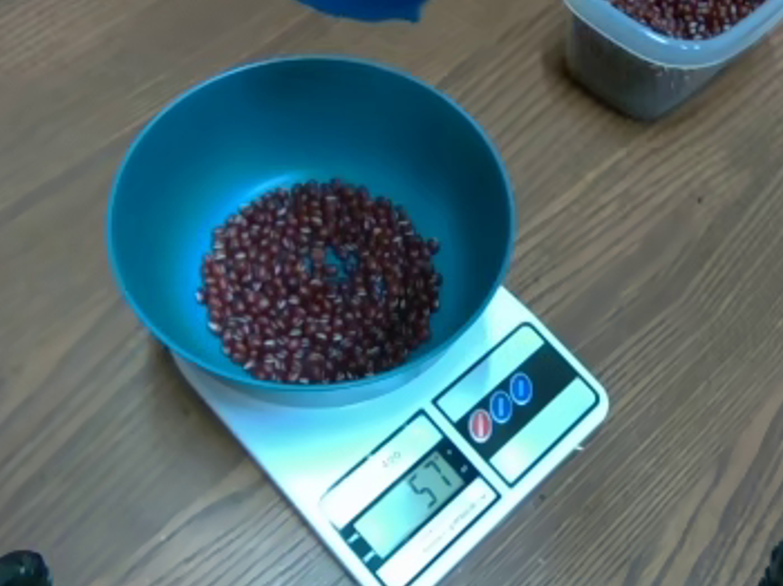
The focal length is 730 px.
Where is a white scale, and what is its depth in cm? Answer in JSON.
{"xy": [435, 470], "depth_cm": 33.9}
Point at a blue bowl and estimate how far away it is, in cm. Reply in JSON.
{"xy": [312, 227], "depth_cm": 35.5}
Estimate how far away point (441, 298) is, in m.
0.35
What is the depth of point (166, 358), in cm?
37.6
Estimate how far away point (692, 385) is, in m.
0.39
